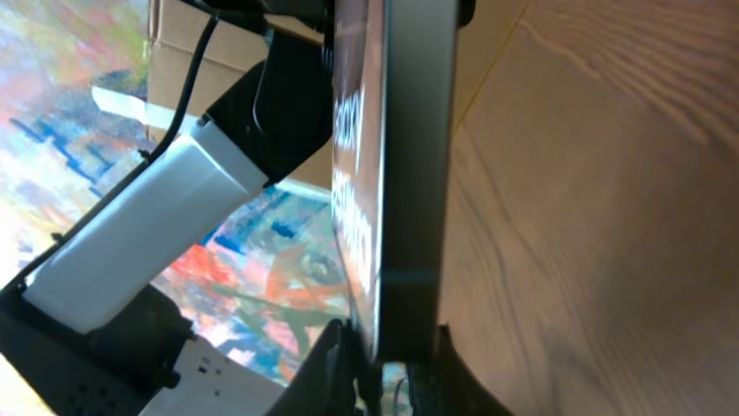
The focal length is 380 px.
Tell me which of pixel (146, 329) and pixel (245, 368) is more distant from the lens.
pixel (245, 368)
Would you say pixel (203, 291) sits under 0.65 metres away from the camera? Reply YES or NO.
NO
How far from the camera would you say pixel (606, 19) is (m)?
0.429 metres
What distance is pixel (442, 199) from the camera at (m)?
0.057 metres
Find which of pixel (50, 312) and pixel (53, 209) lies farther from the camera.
pixel (53, 209)
